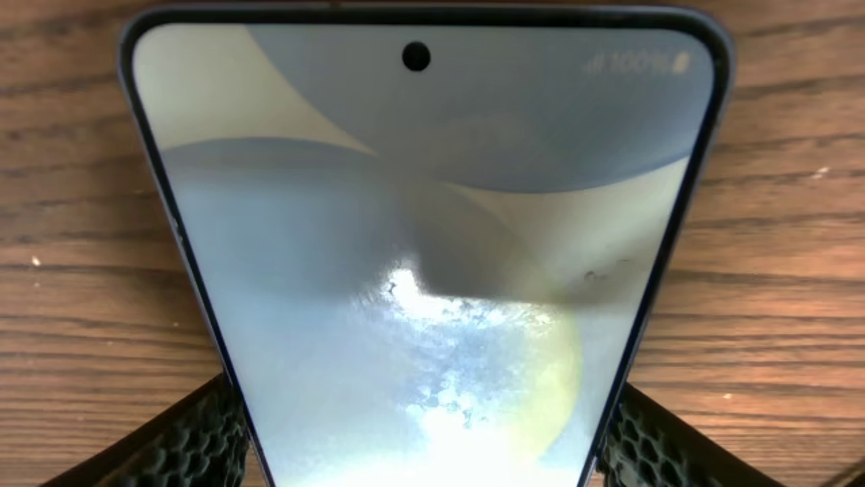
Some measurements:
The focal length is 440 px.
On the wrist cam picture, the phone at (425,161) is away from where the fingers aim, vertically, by 5.5 centimeters up.
